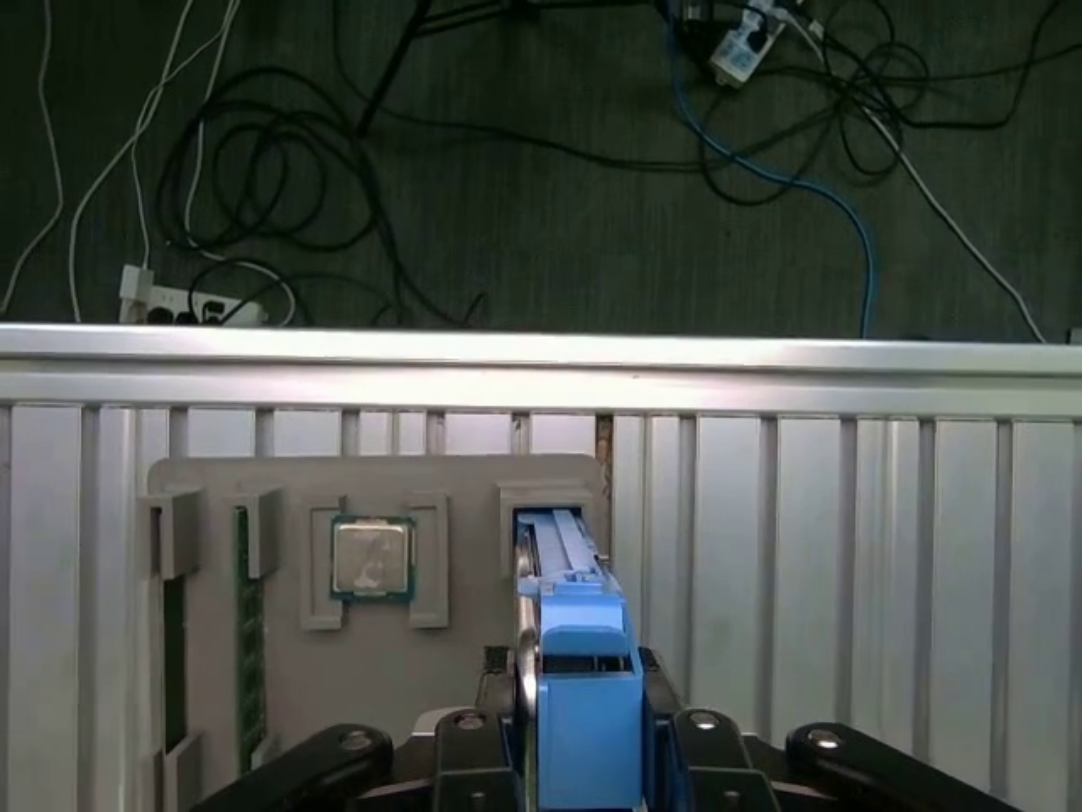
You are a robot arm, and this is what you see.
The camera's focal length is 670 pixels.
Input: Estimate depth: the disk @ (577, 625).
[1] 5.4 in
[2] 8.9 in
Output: 1
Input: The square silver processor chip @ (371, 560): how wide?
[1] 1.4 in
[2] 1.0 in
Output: 1
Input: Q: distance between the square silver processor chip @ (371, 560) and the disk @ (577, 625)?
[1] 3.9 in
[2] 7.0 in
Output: 2
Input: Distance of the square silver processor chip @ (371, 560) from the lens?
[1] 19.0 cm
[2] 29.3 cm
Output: 2
